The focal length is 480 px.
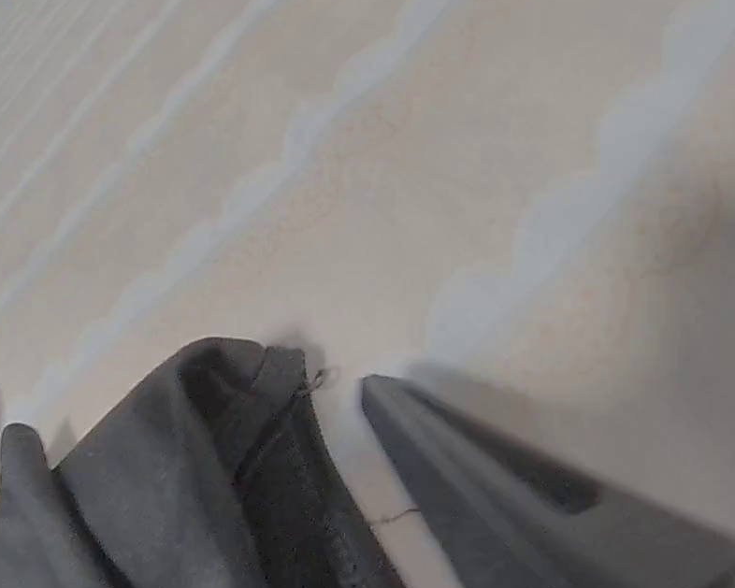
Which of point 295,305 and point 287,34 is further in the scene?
point 287,34

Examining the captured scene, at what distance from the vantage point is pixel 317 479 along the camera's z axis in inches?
4.61

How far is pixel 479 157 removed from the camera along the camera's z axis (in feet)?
0.42

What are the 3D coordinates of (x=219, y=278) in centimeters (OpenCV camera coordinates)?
(-4.6, -0.4, 15.3)

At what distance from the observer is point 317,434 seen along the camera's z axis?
125mm

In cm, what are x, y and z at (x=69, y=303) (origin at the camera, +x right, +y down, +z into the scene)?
(-12.2, 1.0, 18.2)

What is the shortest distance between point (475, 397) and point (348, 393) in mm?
30

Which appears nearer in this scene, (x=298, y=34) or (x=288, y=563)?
(x=288, y=563)

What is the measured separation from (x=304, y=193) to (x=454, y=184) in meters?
0.05

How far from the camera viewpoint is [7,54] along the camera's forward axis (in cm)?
39.0

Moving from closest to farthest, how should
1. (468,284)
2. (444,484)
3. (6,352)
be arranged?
(444,484) → (468,284) → (6,352)

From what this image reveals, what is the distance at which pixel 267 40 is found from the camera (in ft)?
0.58

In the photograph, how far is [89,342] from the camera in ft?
0.56

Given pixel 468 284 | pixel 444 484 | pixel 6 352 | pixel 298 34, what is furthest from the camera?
pixel 6 352

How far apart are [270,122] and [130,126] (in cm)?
9.0

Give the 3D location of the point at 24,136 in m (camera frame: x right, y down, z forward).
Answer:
(-0.234, -0.102, 0.268)

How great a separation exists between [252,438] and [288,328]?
35 mm

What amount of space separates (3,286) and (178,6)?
18.7cm

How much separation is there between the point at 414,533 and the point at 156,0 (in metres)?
0.29

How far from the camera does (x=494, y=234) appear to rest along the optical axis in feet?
0.40

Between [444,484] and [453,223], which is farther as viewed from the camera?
[453,223]

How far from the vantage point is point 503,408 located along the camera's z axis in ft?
0.36

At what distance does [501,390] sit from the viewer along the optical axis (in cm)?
11.2
